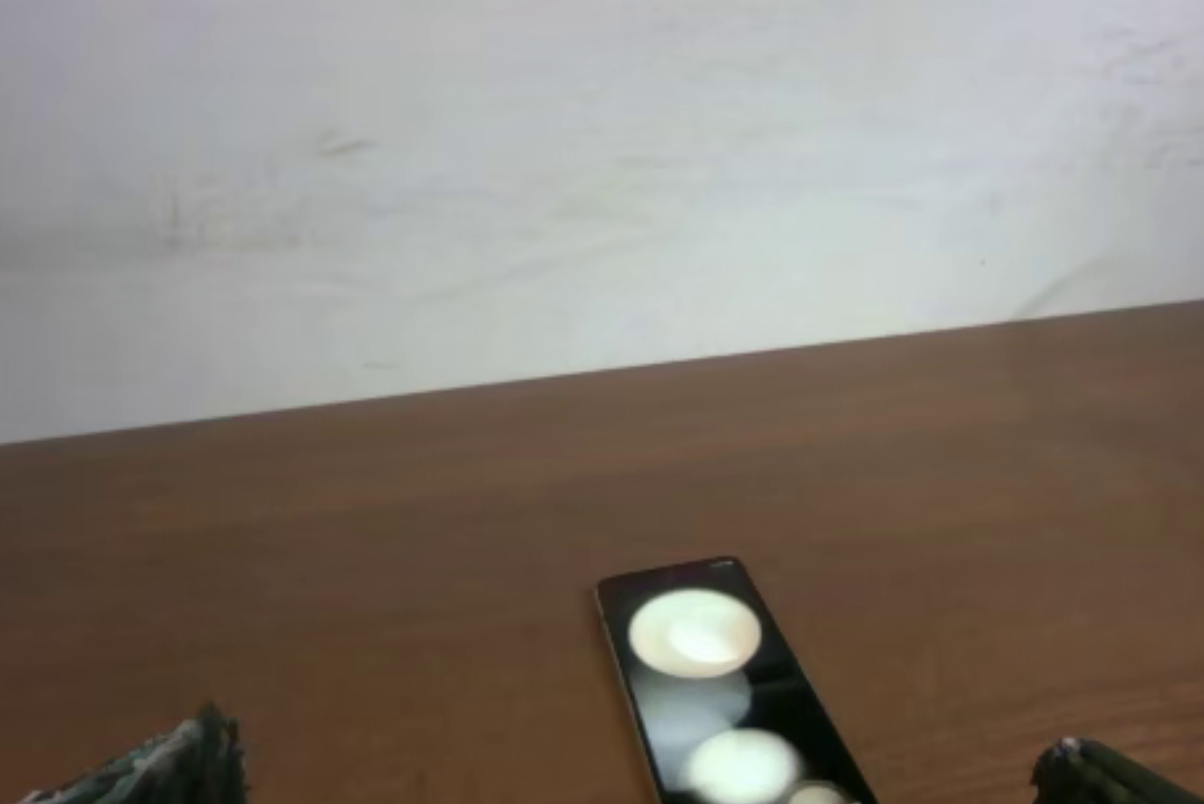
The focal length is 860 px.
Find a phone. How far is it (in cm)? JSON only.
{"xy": [767, 802], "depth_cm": 29.0}
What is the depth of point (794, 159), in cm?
58.6
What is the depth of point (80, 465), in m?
0.540
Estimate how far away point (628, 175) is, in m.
0.570
